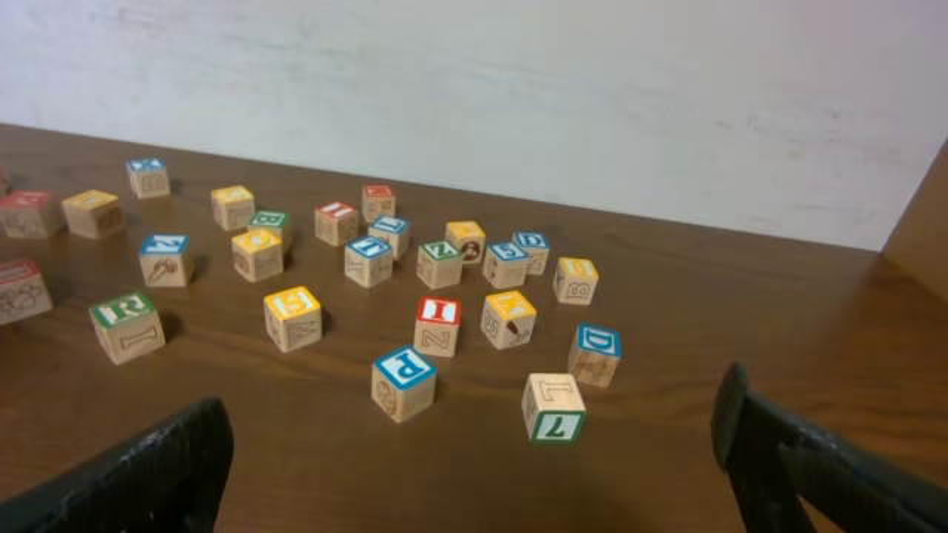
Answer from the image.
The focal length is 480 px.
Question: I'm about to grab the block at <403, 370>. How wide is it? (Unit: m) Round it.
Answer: 0.04 m

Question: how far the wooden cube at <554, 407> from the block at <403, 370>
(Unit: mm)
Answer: 93 mm

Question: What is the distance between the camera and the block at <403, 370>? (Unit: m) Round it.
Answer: 0.29 m

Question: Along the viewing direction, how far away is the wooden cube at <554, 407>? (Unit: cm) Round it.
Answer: 28 cm

